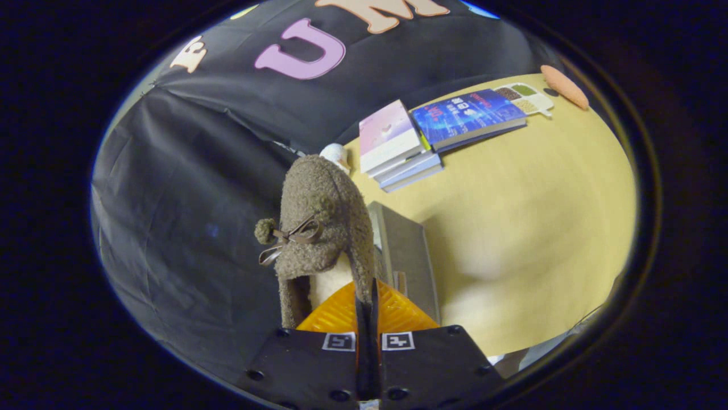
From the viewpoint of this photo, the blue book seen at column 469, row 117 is 333 mm away.
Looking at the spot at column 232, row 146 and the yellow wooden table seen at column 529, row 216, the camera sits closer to the yellow wooden table seen at column 529, row 216.
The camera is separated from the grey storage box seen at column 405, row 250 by 258 mm.
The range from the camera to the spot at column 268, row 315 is 586 mm.
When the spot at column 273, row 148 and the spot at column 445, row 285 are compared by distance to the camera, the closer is the spot at column 445, row 285.
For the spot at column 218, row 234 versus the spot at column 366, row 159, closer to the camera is the spot at column 366, row 159.
